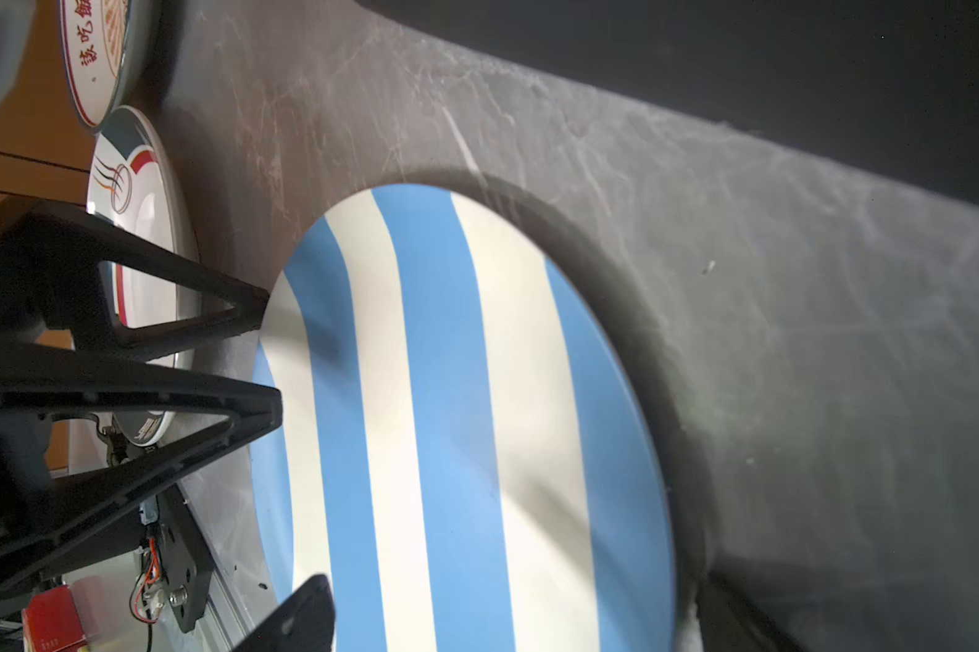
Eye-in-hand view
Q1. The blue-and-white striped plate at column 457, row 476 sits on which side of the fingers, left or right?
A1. Left

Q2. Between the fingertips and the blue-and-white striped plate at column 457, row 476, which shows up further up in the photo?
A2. The blue-and-white striped plate at column 457, row 476

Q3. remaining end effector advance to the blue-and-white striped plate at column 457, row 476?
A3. 4 cm

